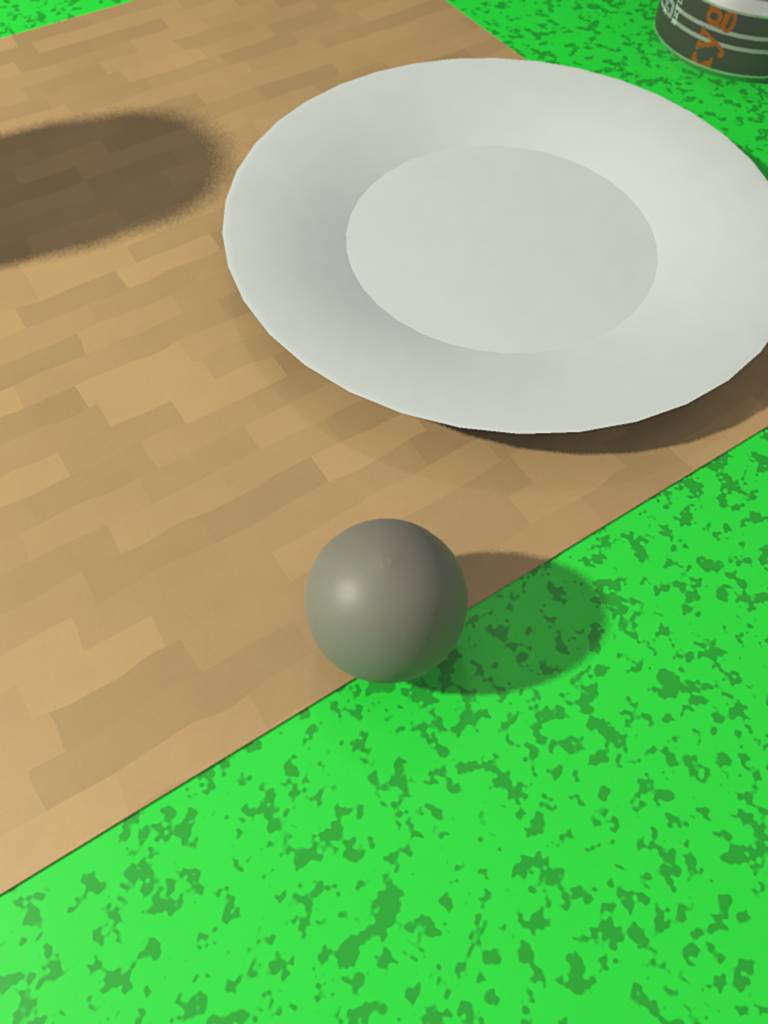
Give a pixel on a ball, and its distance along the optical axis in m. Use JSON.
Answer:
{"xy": [386, 601], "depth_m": 0.183}

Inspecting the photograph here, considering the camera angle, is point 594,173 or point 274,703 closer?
point 274,703

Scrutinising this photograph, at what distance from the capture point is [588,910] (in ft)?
0.612

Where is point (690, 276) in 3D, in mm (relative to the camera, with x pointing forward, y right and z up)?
(290, 114, 87)

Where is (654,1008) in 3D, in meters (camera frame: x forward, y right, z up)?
(0.176, 0.061, -0.112)

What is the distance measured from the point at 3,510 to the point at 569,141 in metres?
0.271

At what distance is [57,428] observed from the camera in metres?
0.261

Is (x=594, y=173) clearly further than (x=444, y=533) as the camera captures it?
Yes

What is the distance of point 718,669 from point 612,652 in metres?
0.029

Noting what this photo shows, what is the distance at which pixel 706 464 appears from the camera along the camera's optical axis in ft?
0.840

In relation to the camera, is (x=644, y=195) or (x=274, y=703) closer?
(x=274, y=703)

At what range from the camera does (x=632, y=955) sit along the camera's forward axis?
0.182 m

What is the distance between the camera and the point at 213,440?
10.18 inches

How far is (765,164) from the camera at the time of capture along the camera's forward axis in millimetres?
341

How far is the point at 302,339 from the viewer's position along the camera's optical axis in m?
0.261

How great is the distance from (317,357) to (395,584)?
0.102 meters

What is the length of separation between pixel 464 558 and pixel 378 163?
0.187 m

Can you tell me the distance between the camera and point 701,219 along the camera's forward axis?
304mm
